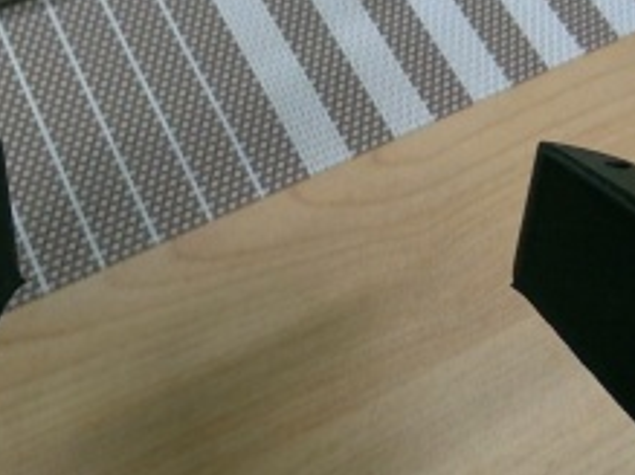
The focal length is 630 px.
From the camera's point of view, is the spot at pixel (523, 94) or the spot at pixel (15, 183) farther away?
The spot at pixel (523, 94) lies farther out.

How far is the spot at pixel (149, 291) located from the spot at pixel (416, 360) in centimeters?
5.9 centimetres or so.

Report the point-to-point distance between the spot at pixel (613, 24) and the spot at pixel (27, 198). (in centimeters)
Around 15.3 centimetres, point to point.

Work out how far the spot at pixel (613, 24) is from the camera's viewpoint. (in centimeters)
Roughly 17.2 centimetres from the viewpoint.

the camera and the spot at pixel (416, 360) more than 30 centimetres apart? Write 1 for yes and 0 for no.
0

